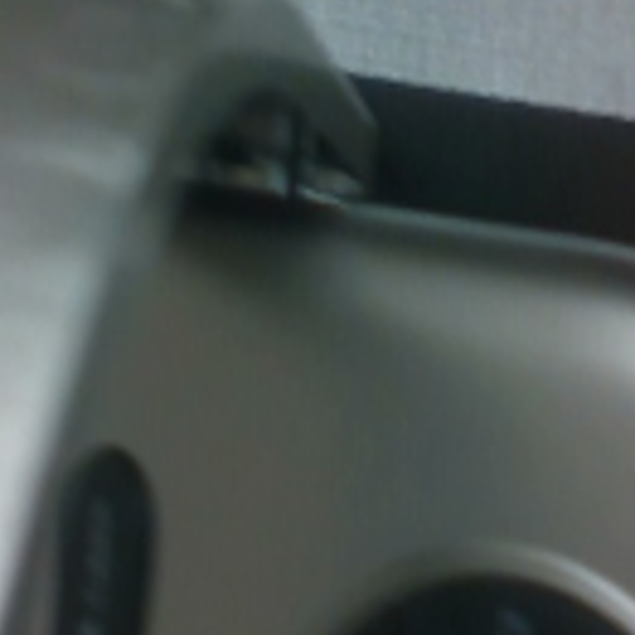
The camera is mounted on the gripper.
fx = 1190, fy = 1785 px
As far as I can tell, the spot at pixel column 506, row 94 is 0.489 metres from the camera.
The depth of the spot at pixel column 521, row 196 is 0.489 metres.
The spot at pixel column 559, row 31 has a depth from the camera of 0.492 metres.
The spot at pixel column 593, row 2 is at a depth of 0.495 metres.
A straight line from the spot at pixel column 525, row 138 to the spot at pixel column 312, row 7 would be 0.095 metres long.
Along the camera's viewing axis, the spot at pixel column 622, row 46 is 0.496 metres out.
